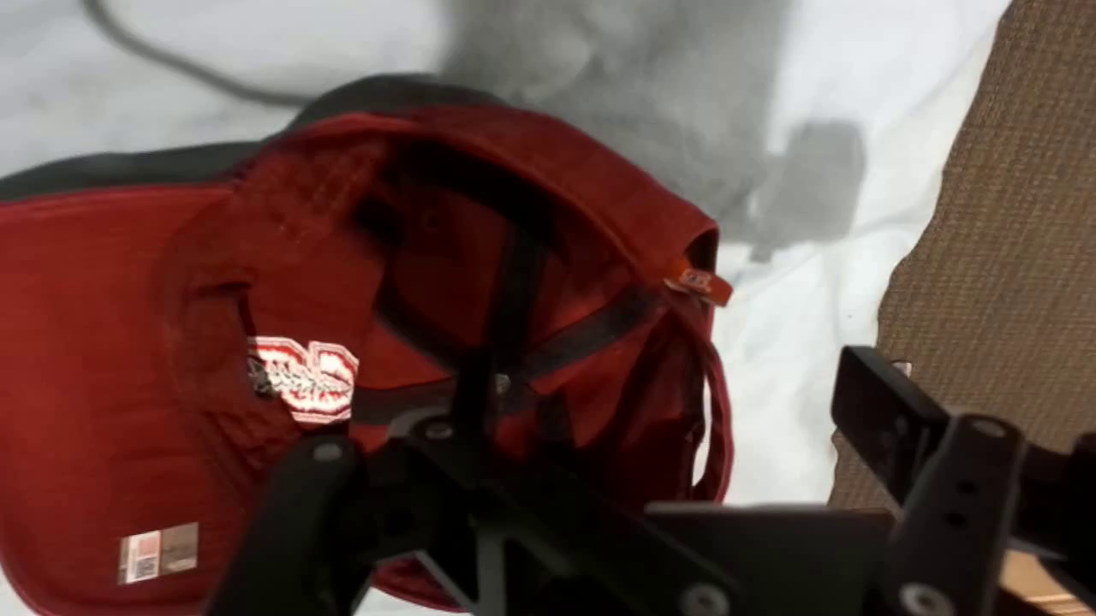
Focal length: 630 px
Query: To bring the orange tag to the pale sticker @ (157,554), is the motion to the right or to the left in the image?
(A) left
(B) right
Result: (A)
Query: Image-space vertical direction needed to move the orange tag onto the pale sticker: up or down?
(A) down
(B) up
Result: (A)
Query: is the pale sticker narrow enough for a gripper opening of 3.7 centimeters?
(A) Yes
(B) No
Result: (A)
